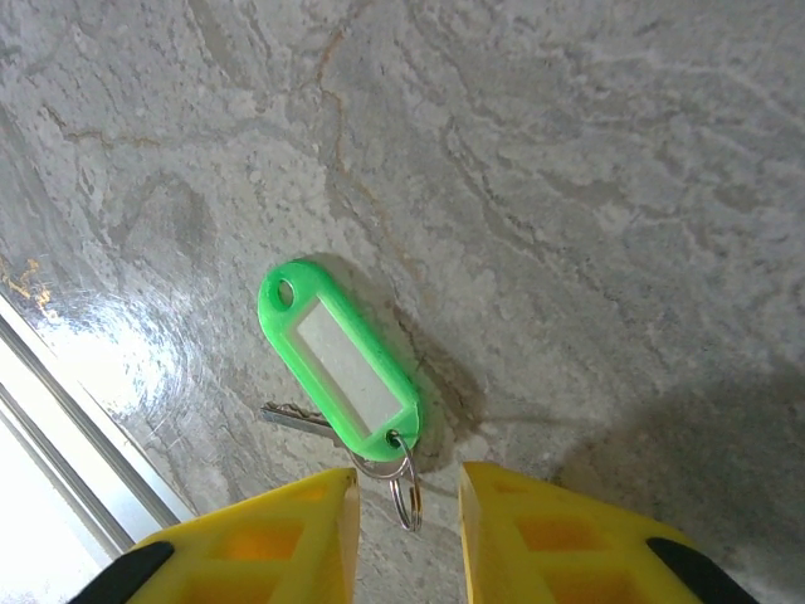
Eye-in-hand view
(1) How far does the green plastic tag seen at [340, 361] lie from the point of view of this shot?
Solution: 4.1 inches
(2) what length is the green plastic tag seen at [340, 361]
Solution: 1.7 inches
